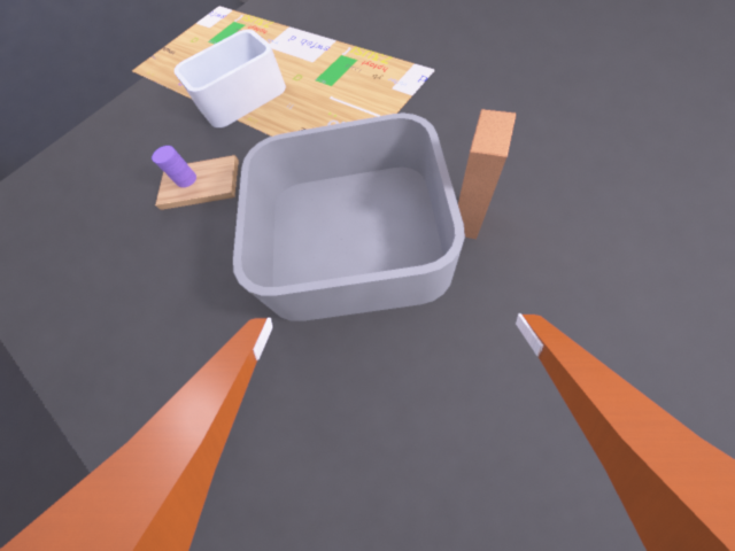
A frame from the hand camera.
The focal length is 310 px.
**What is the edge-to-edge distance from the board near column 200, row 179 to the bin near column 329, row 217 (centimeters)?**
5

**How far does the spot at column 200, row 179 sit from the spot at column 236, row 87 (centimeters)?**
15

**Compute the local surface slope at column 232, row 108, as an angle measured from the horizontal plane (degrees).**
90

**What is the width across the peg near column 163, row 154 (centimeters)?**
3

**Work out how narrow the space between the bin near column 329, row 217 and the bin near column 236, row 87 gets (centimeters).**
17

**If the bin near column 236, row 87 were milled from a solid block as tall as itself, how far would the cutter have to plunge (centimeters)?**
5

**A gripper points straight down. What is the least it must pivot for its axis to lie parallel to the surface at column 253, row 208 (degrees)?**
0

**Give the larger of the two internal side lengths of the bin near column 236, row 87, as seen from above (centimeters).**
12

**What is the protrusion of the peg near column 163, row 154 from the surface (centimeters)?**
4

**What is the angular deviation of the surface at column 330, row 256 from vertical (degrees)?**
90

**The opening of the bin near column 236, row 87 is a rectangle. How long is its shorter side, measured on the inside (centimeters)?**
7

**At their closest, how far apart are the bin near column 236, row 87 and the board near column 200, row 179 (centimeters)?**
7

